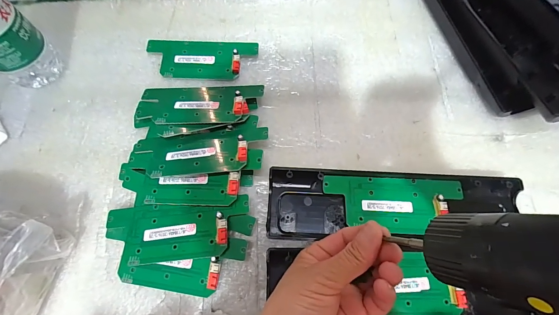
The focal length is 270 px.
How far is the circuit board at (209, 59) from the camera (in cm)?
33.6
